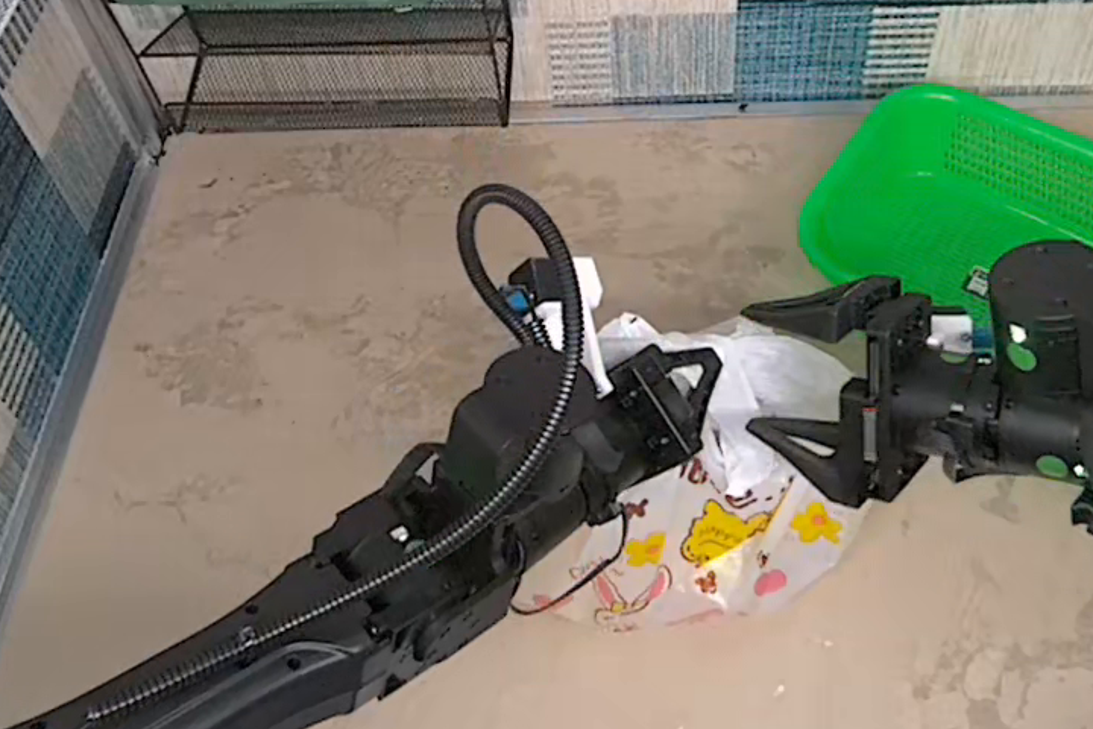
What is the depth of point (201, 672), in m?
0.481
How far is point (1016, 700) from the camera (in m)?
0.852
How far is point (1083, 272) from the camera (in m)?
0.532
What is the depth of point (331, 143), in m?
1.221
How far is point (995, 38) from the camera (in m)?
1.221
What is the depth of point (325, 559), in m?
0.552
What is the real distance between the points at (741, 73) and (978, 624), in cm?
61.0
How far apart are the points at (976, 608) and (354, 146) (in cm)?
74.9
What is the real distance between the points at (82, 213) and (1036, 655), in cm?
96.0
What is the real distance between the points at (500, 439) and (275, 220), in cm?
70.9
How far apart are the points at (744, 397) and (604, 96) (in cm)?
58.5
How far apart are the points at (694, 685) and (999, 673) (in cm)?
22.9
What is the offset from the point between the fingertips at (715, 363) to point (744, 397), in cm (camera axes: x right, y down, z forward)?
1.8, 2.0, -1.0
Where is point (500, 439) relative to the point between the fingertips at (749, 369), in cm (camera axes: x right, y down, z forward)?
-12.8, 1.6, -13.7
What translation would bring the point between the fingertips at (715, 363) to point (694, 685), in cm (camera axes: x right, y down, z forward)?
-1.1, 25.4, 10.9
